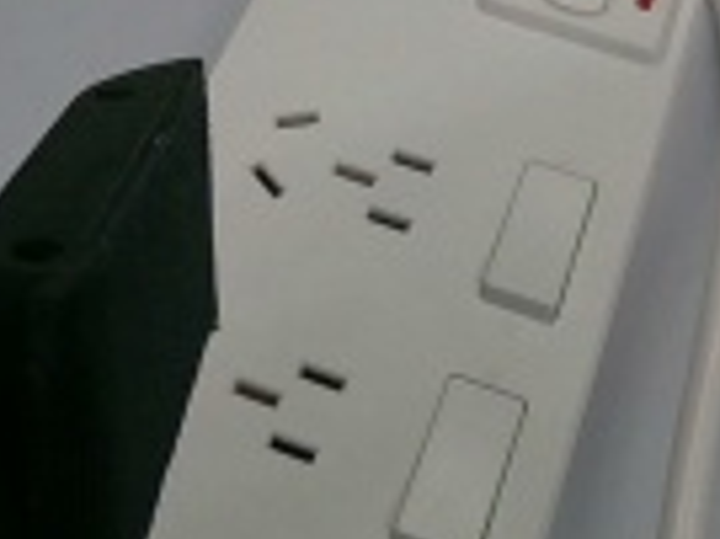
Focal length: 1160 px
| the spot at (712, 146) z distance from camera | 9 inches |
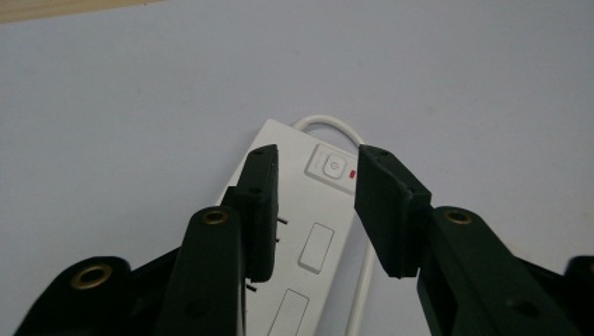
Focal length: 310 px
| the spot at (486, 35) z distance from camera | 14 inches |
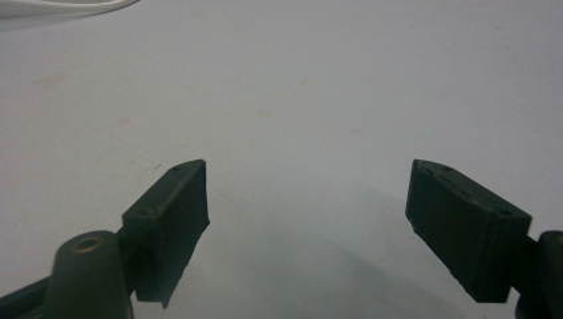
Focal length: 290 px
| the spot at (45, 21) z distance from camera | 12 inches |
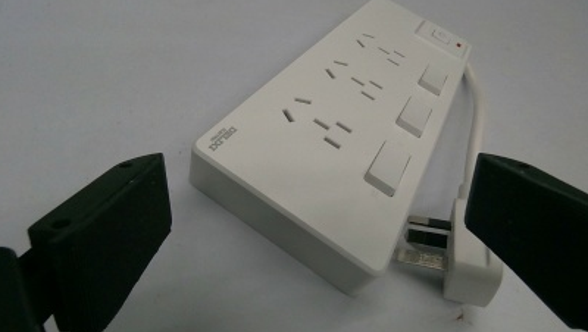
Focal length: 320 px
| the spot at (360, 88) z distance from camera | 7 inches |
